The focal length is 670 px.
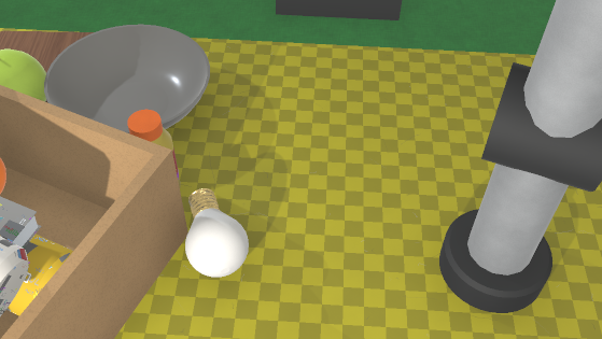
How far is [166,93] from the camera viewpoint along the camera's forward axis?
76.3 cm

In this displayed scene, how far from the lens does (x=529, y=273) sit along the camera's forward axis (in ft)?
1.892

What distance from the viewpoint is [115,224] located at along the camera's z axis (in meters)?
0.506

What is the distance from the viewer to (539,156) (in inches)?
17.84

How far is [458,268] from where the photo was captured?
58.0cm

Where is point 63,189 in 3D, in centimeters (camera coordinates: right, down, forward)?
(-23.8, 2.1, 66.8)

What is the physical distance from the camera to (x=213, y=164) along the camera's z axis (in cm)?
70.0

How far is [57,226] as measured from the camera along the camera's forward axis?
0.641 meters

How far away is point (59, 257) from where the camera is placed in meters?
0.543
